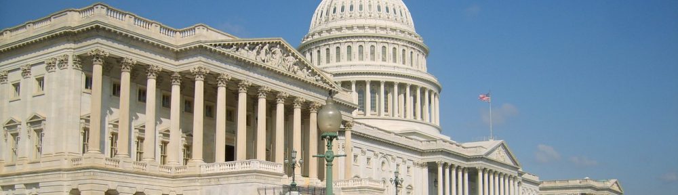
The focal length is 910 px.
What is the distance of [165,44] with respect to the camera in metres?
58.3

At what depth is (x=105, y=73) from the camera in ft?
186

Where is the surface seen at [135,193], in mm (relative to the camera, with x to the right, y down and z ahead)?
(-12541, 5947, 55812)

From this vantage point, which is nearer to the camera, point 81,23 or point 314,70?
point 81,23

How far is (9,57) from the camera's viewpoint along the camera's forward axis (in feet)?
192

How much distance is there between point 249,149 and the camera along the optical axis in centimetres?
6888

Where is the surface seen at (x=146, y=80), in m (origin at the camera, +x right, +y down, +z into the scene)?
(-12.59, -1.09, 59.41)

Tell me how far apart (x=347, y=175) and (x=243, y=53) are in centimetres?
1789

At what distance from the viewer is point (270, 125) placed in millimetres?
70688

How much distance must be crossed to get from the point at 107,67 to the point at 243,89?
10.0m

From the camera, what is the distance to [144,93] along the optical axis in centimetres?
6034

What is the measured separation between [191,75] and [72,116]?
9.18 meters

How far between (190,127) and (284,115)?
1002 centimetres

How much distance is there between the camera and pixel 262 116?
6406cm

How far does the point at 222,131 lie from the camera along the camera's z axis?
6041cm

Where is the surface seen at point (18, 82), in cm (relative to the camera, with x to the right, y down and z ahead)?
(-2045, -97, 5788)

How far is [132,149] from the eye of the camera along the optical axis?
191 feet

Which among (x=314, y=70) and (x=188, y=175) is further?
(x=314, y=70)

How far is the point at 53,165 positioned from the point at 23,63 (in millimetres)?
8061

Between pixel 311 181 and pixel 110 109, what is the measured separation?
18.1 meters
